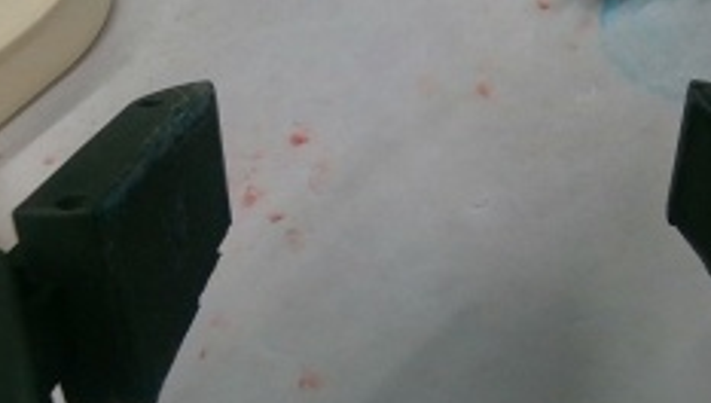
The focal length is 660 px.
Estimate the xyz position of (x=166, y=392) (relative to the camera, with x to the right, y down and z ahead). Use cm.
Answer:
(-3.8, 3.8, 13.9)

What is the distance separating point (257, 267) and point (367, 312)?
0.028 m

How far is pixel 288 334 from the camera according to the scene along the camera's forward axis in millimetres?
137

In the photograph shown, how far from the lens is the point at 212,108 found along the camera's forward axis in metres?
0.107

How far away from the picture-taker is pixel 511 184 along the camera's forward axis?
0.454 ft

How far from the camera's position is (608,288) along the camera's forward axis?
0.122 metres

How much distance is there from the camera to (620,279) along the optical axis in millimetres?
122

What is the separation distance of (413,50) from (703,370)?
9.7 centimetres

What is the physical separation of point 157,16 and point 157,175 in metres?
0.128

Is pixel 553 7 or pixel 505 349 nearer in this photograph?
pixel 505 349

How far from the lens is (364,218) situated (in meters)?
0.145

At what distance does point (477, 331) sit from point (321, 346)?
3.1 centimetres

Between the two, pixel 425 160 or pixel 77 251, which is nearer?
pixel 77 251

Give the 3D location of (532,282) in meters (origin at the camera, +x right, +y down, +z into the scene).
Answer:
(0.035, 0.016, 0.127)

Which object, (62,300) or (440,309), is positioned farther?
(440,309)

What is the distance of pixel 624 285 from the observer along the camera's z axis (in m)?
0.121

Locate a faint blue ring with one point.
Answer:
[703,25]

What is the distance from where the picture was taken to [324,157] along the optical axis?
0.156 m
